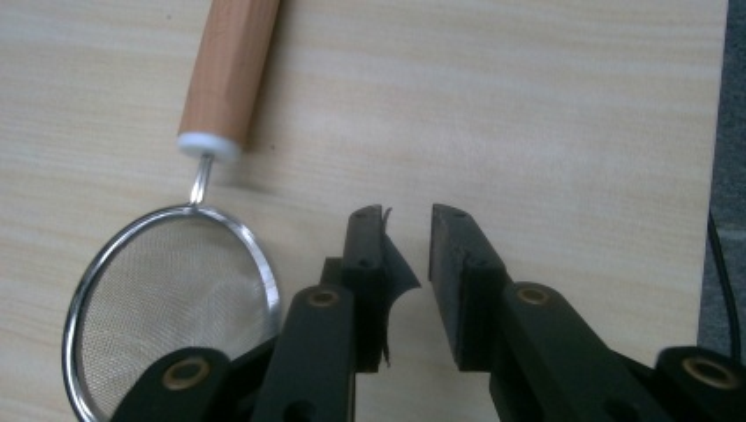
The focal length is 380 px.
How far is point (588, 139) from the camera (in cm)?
12.9
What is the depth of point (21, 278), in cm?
15.5
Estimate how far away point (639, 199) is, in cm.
12.6
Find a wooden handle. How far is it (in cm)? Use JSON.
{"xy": [236, 34], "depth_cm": 13.7}
